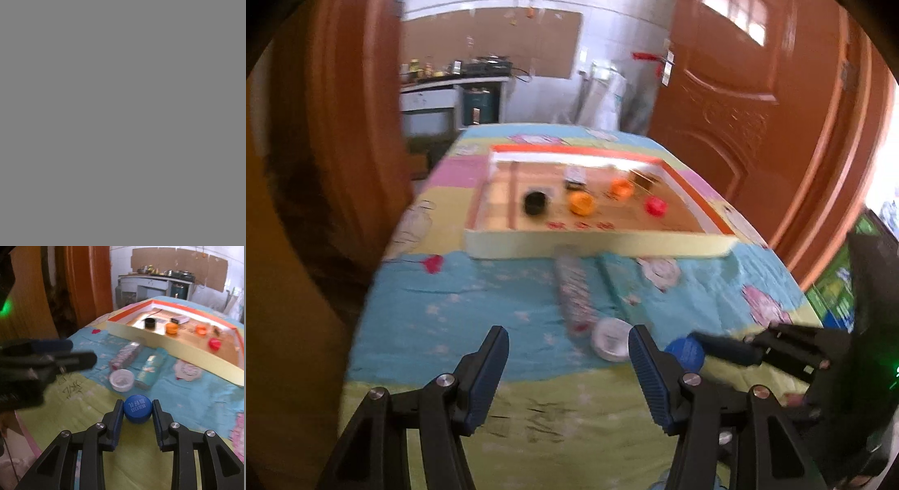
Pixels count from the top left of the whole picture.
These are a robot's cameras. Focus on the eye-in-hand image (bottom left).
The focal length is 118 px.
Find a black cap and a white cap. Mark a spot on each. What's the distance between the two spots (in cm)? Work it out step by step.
Black cap: pixel (150, 322), depth: about 26.4 cm
White cap: pixel (122, 379), depth: about 15.1 cm
Difference across the image: about 13.8 cm
Depth difference = 26.4 - 15.1 = 11.3 cm
Straight-line distance = sqrt(difference across the image^2 + depth difference^2) = sqrt(13.8^2 + 11.3^2) = 17.8 cm
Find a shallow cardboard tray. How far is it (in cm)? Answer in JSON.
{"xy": [179, 348], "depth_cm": 17.8}
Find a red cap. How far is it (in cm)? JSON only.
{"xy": [214, 343], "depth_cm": 20.2}
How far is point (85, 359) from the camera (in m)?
0.097
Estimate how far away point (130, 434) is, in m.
0.112
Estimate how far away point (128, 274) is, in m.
1.455
